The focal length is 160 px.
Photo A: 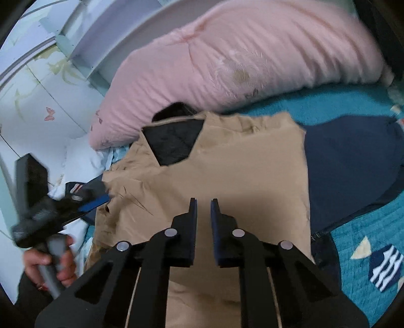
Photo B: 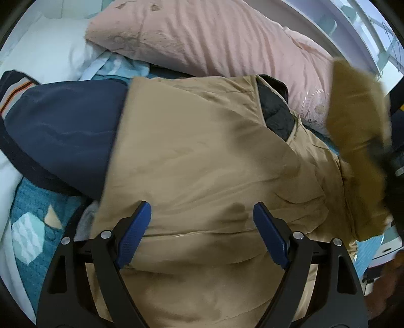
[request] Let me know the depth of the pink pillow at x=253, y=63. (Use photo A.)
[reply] 0.227 meters.
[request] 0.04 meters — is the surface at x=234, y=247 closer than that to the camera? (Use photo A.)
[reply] No.
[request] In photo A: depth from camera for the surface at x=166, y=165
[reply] 0.294 meters.
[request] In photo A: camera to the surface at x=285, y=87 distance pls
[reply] 0.252 meters.
